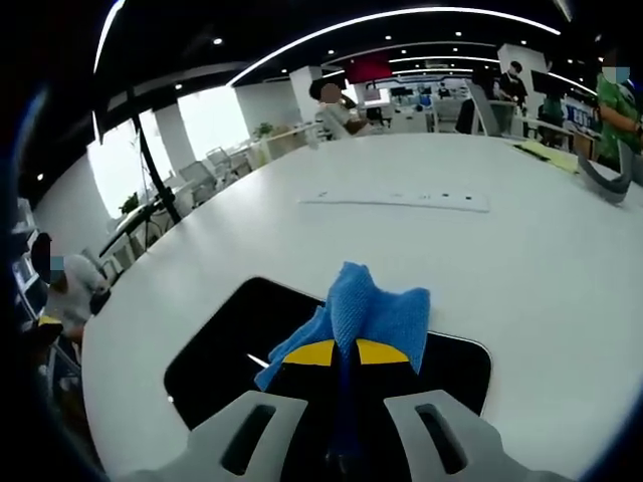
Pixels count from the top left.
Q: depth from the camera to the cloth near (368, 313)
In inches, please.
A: The range from the camera to the cloth near (368, 313) is 4.8 inches.
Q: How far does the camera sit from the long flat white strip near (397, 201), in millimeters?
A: In this image, the depth of the long flat white strip near (397, 201) is roughly 280 millimeters.
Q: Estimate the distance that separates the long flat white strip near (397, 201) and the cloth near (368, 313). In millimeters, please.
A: The 3D distance between the long flat white strip near (397, 201) and the cloth near (368, 313) comes to 201 millimeters.
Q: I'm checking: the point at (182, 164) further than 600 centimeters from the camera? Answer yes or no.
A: no
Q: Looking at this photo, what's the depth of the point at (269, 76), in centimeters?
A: Measured from the camera, the point at (269, 76) is 420.5 centimeters away.
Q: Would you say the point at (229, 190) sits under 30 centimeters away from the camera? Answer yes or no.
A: no
